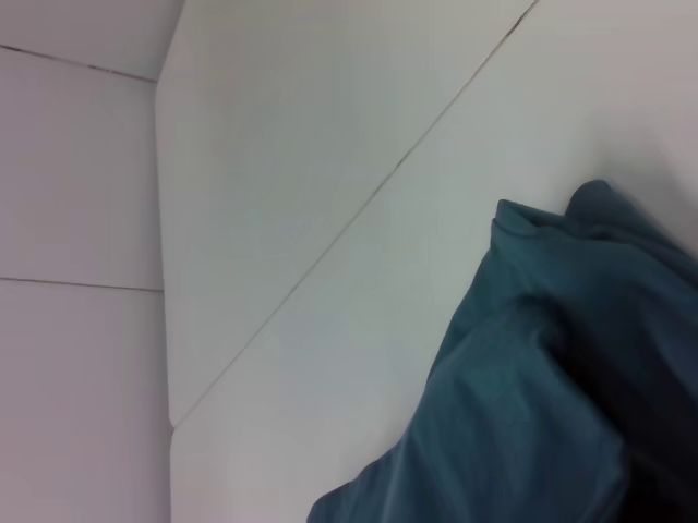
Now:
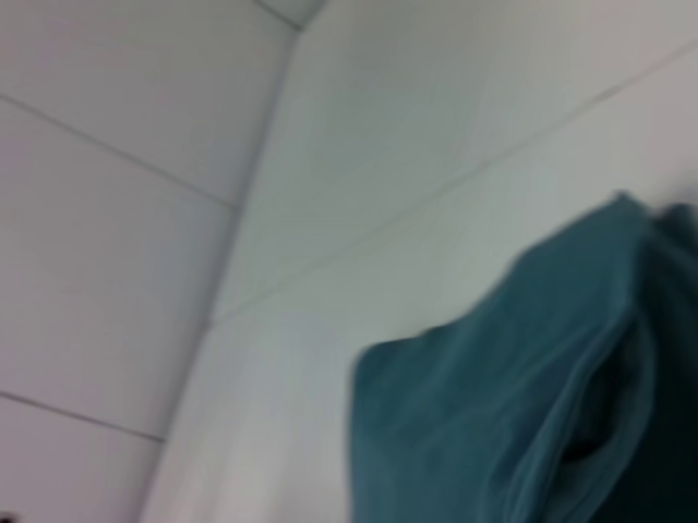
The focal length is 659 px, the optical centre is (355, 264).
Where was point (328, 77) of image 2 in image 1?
[203, 118]
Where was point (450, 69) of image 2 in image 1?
[328, 61]
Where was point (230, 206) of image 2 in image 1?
[148, 291]
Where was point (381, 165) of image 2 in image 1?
[289, 195]
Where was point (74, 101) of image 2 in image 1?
out of view
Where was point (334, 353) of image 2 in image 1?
[310, 435]
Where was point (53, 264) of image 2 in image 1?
out of view
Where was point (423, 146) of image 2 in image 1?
[328, 159]
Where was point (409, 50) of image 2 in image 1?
[276, 58]
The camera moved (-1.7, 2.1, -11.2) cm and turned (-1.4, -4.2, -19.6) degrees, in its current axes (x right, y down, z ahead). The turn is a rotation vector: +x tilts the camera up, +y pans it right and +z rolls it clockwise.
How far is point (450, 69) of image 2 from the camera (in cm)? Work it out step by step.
In image 1: (328, 61)
Lens distortion: small
Corrected for the turn = (328, 61) rotated by (1.4, 4.2, 19.6) degrees = (449, 54)
Parallax in y = 54 - 69 = -15 px
Pixels from centre = 54 - 264 = -210 px
Depth = (focal length · move down - pixels from centre · move ahead) / parallax = (659 · 2.1 - (-210) · (-11.2)) / (-15) = (1383.9 - 2352) / (-15) = -968.1 / (-15) = 64.5 cm
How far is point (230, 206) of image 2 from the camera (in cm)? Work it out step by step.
In image 1: (148, 291)
Lens distortion: small
Corrected for the turn = (148, 291) rotated by (1.4, 4.2, 19.6) degrees = (205, 213)
Parallax in x = 205 - 230 = -25 px
Pixels from centre = 205 - 355 = -150 px
Depth = (focal length · move right - pixels from centre · move ahead) / parallax = (659 · (-1.7) - (-150) · (-11.2)) / (-25) = (-1120.3 - 1680) / (-25) = -2800.3 / (-25) = 112.0 cm
